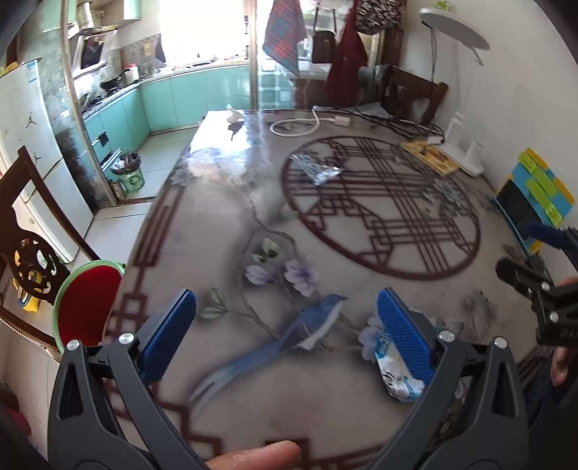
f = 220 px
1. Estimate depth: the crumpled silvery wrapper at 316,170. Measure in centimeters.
about 38.4 centimetres
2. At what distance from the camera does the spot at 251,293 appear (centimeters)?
about 24.5 centimetres
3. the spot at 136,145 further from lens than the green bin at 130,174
yes
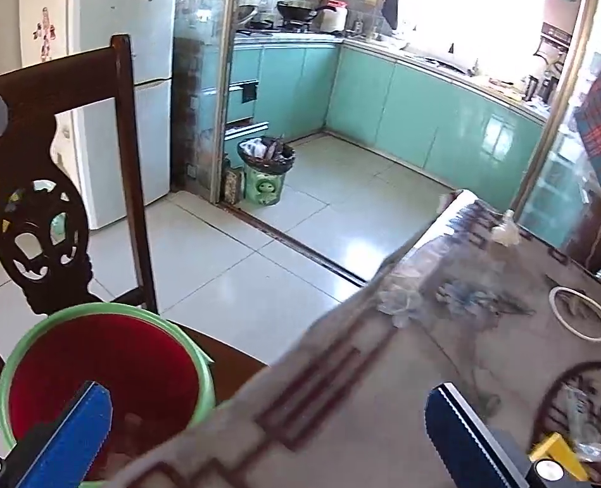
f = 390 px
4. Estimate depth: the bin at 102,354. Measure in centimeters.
about 45.6 centimetres
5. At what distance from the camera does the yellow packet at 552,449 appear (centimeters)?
about 24.6 centimetres
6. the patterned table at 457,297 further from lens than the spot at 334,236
no
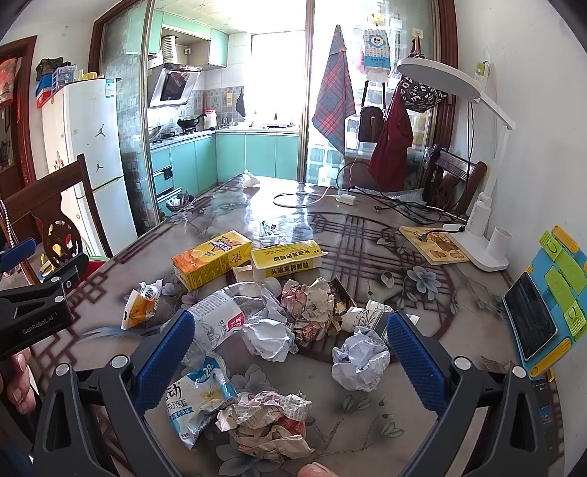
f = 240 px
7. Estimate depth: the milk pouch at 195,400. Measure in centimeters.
about 18.4 centimetres
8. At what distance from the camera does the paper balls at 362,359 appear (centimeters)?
about 20.7 centimetres
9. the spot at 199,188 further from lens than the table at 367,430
yes
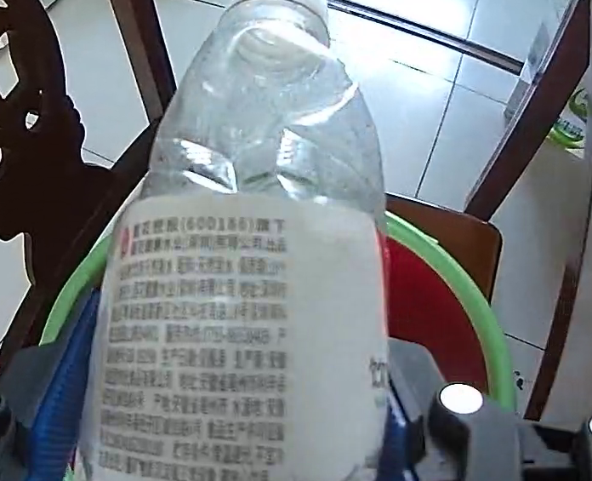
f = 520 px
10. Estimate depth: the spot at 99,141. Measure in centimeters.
about 113.6 centimetres
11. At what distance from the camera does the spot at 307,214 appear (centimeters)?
about 8.9 centimetres
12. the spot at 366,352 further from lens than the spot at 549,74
no
